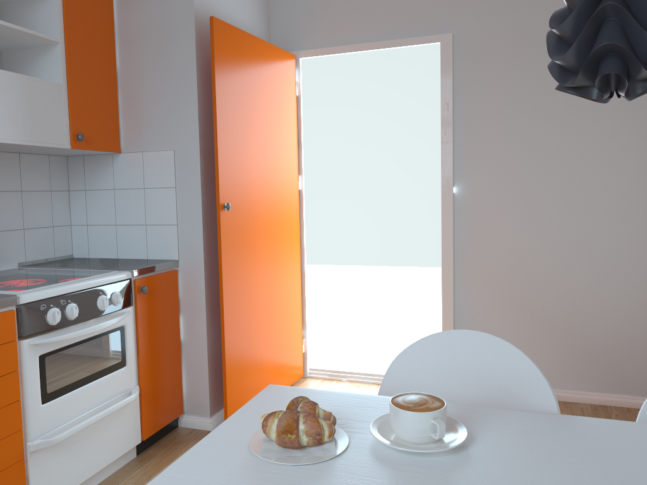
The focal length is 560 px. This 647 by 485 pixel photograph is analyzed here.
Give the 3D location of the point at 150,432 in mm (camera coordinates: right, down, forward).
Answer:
(-727, 917, 2611)

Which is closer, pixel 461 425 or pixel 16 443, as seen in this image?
pixel 461 425

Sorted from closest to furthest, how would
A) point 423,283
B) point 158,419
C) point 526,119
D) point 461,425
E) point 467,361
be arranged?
point 461,425
point 467,361
point 158,419
point 526,119
point 423,283

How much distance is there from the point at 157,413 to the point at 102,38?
184 centimetres

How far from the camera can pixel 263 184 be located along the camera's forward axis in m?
3.08

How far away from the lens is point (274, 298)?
10.6 feet

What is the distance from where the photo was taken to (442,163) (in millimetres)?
3203

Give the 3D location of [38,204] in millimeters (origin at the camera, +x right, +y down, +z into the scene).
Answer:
(-1356, -162, 2834)

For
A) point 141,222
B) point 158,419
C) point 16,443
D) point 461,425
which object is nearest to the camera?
point 461,425

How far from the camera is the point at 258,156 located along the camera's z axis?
303 cm

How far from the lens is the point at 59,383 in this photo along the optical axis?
2.09 metres

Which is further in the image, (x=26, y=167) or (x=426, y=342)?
(x=26, y=167)

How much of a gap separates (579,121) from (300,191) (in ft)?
5.30

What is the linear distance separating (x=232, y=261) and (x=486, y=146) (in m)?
1.56

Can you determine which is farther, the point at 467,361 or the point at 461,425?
the point at 467,361

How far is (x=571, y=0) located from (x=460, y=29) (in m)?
2.63

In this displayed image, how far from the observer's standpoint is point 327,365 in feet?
24.2

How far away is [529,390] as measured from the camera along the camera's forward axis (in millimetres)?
1132

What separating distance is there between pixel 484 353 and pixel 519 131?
218 centimetres

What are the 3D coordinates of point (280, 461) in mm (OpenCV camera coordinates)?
(-40, 348, 866)

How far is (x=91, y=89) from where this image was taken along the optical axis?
105 inches

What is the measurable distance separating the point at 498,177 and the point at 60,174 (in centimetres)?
238

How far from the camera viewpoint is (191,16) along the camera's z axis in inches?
106
